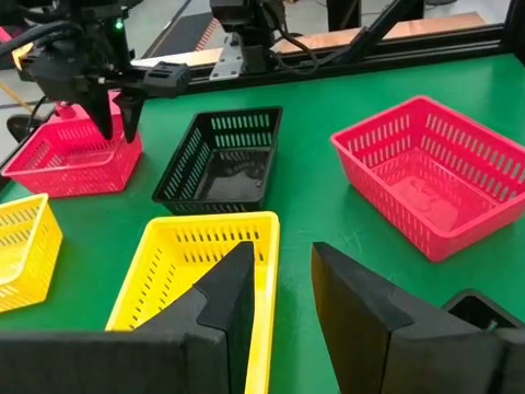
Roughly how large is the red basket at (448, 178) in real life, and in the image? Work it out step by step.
Physical size ≈ 15.4 cm
Opposite edges: (390, 109), (505, 224)
Size in pixels = √((505 − 390)² + (224 − 109)²) = 163 px
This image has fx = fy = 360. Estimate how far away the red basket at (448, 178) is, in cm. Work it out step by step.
Depth = focal length × physical size / size in pixels = 360 × 15.4 / 163 = 34.0 cm
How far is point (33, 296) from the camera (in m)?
0.347
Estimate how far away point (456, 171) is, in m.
0.351
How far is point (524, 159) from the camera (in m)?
0.284
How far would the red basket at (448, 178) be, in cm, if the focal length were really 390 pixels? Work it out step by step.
Depth = focal length × physical size / size in pixels = 390 × 15.4 / 163 = 36.8 cm
